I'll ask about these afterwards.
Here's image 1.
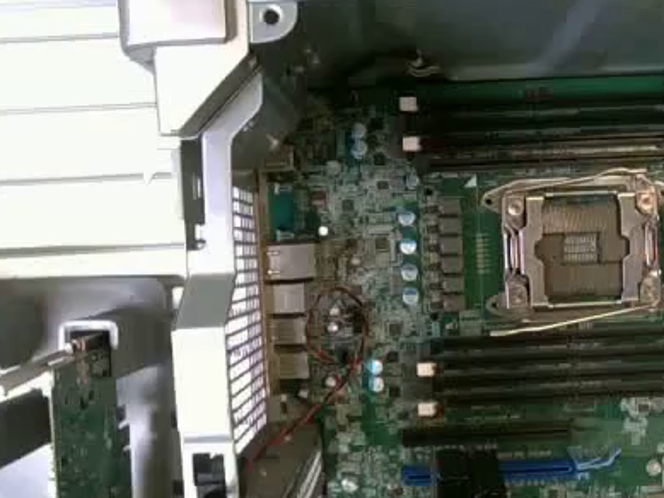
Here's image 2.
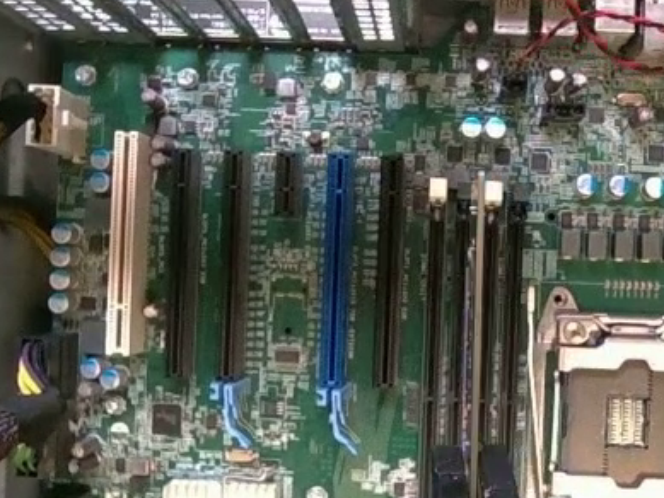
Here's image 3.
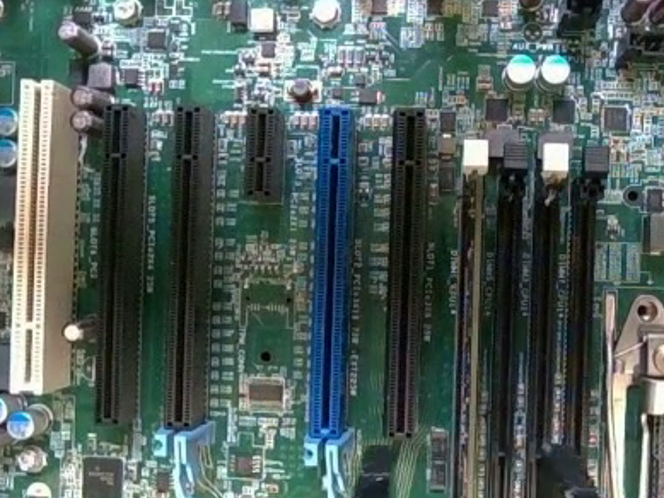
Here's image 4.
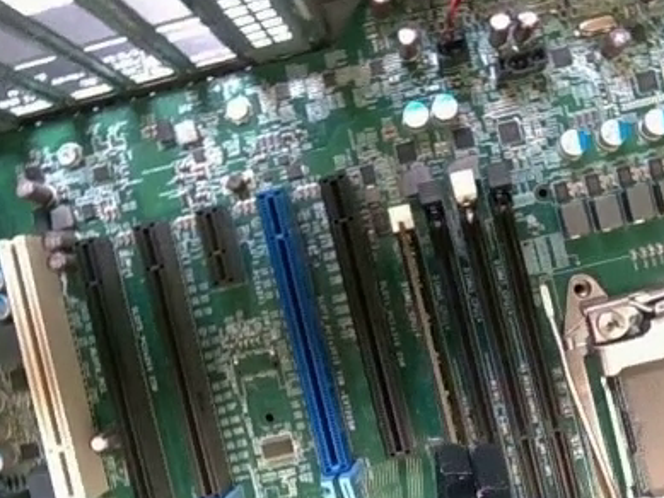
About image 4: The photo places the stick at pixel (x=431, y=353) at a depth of 208 millimeters.
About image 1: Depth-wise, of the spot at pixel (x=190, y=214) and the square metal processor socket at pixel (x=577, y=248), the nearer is the spot at pixel (x=190, y=214).
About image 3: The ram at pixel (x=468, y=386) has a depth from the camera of 183 millimeters.
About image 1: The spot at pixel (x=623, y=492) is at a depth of 341 millimeters.
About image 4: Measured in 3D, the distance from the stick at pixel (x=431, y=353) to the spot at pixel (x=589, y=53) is 108 millimeters.
